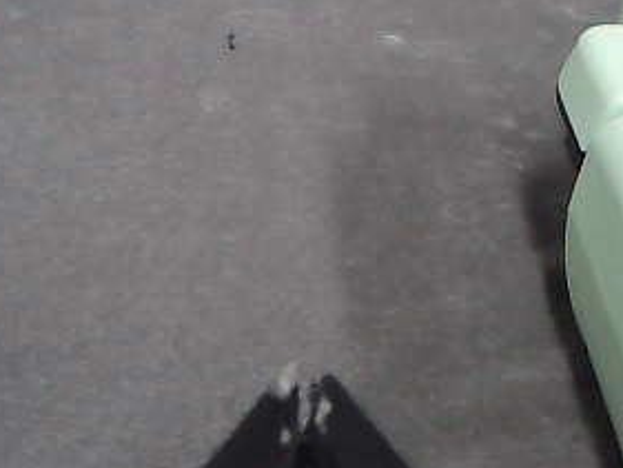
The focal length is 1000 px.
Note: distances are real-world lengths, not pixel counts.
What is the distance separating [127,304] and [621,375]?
0.474 feet

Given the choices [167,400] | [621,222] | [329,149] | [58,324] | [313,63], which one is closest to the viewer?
[621,222]

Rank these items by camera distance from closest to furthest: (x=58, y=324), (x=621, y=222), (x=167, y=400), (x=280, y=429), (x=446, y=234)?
(x=280, y=429), (x=621, y=222), (x=167, y=400), (x=58, y=324), (x=446, y=234)

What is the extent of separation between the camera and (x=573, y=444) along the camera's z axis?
0.898 feet

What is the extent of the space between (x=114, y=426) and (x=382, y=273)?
0.101 m

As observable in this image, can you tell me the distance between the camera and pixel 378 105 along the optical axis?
16.19 inches

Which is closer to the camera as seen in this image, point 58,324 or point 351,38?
point 58,324

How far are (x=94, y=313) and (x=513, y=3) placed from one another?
11.52 inches

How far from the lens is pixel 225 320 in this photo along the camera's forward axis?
0.305 metres

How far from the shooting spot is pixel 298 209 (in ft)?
1.153

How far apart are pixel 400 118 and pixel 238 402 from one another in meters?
0.165

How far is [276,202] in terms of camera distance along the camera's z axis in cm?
35.4

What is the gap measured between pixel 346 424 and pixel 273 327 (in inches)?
7.77

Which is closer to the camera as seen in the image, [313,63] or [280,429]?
[280,429]

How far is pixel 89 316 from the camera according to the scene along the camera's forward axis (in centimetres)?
30.3

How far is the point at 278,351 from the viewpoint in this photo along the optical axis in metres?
0.296

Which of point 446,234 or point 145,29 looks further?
point 145,29

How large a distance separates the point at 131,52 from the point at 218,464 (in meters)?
0.361

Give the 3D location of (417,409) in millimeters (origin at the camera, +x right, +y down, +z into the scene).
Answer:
(29, 48, 281)

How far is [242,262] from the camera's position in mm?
326

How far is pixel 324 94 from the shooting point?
1.369ft

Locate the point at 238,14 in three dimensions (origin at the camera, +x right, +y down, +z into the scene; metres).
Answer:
(-0.035, -0.105, 0.475)

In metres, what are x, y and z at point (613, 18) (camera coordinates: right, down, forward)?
(0.148, -0.106, 0.491)
